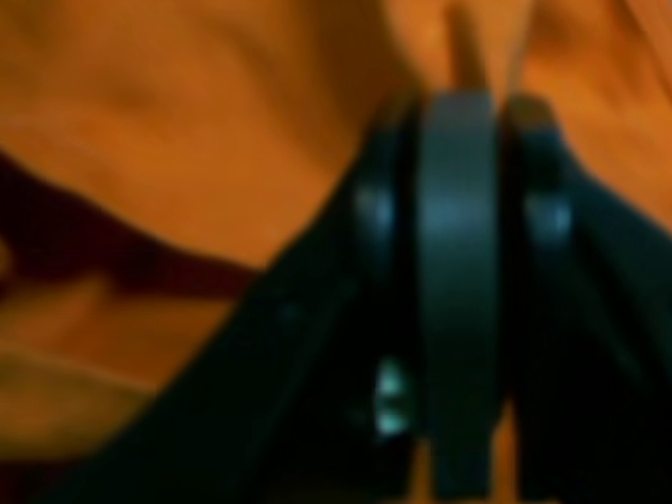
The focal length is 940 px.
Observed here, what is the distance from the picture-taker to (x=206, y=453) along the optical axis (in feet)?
0.228

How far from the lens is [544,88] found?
0.596 feet

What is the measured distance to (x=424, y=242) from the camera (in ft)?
0.298

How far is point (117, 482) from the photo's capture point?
0.068 m

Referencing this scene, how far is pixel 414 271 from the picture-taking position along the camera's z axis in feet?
0.309

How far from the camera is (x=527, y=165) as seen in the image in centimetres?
9.4

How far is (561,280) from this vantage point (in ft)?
0.283

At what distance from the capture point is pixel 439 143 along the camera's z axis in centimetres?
9.4

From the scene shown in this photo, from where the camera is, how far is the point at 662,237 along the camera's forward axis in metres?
0.087
